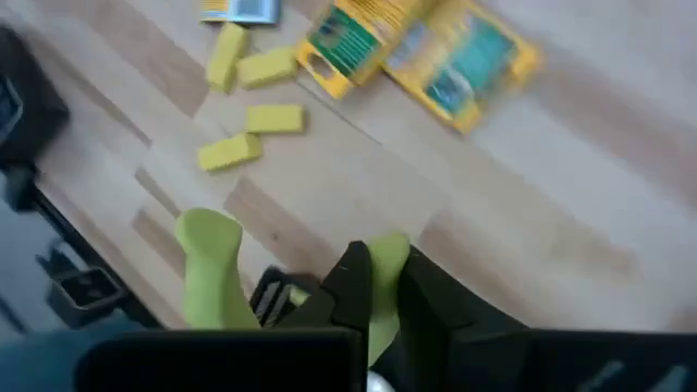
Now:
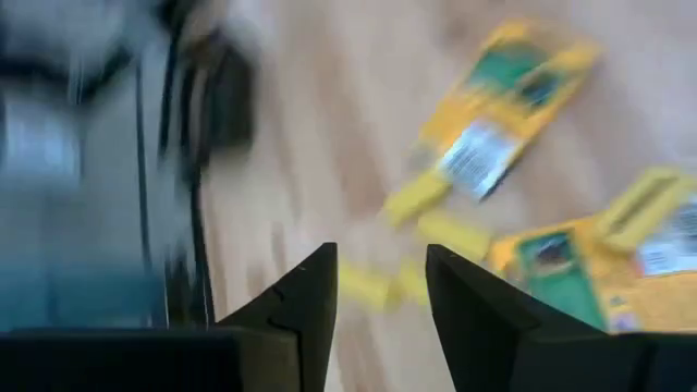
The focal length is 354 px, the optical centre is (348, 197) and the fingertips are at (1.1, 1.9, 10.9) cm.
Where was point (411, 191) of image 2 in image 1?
[219, 51]
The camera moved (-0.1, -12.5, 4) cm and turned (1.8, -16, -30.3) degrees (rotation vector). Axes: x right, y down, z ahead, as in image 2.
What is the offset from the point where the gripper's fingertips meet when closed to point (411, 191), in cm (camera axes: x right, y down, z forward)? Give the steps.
In image 1: (219, 51)
Lens distortion: small
With the camera's turn undone = (219, 51) rotated by (-1.8, 16, 30.3) degrees = (403, 49)
Disparity in y = 49 - 191 = -142 px
Pixels from centre = 49 - 197 = -148 px
Depth = (focal length · move down - pixels from centre · move ahead) / disparity = (354 · (-12.5) - (-148) · 4) / (-142) = (-4425 - (-592)) / (-142) = -3833 / (-142) = 27.0 cm
Right of the camera = (x - centre x) · depth / focal length = (411 - 348) · 27.0 / 354 = 4.8 cm
Down from the camera = (y - centre y) · depth / focal length = (191 - 197) · 27.0 / 354 = -0.5 cm
From the fingertips = (right, down, depth) - fingertips = (4.8, -0.5, 27.0) - (1.1, 1.9, 10.9) = (3.7, -2.4, 16.1) cm
If I closed now, would that point be between the fingertips? no
